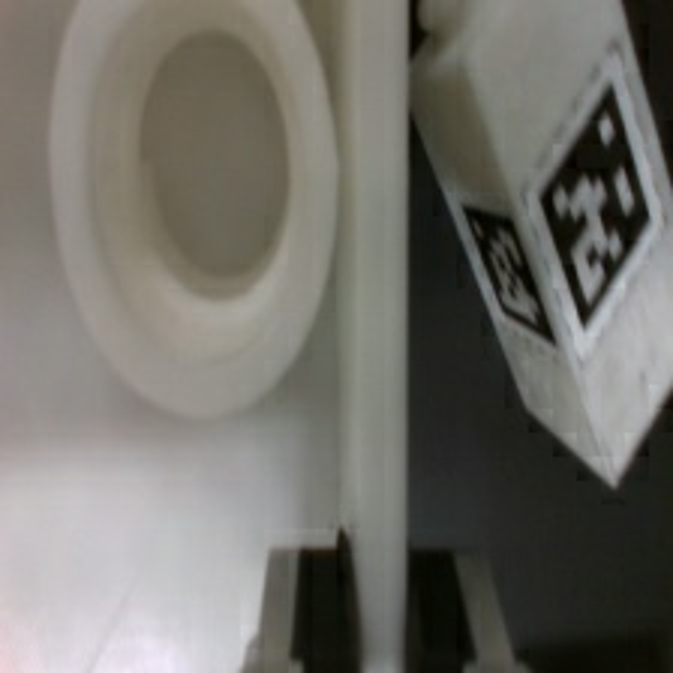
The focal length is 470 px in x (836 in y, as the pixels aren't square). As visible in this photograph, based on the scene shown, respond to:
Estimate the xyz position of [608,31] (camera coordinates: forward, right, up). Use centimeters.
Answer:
(9.0, 5.1, 3.2)

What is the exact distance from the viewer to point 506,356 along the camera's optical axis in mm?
127

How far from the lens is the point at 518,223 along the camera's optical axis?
91 mm

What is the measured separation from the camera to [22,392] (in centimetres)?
9.0

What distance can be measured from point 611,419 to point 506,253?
0.03 m

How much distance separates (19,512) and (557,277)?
0.11 metres

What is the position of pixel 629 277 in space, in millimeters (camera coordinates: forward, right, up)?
(98, 59, 6)

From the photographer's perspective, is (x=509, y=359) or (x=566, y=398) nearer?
(x=566, y=398)

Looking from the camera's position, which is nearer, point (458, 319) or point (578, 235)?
point (578, 235)

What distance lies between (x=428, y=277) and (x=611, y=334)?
40 millimetres

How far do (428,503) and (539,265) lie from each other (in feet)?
0.16

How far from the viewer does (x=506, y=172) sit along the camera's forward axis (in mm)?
88

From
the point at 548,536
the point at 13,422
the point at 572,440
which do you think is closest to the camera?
the point at 13,422

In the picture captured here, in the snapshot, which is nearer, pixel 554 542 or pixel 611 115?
pixel 611 115

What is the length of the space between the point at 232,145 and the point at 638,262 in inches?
3.26

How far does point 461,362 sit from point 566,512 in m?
0.05

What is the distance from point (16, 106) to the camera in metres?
0.08

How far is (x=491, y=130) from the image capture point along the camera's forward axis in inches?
3.39

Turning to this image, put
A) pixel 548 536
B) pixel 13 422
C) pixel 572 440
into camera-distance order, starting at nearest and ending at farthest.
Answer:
pixel 13 422 → pixel 572 440 → pixel 548 536

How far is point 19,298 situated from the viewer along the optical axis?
8.8 centimetres

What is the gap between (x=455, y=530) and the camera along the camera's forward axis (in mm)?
130

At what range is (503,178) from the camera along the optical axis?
0.09m

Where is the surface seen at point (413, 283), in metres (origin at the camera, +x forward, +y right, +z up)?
(0.117, 0.018, 0.007)
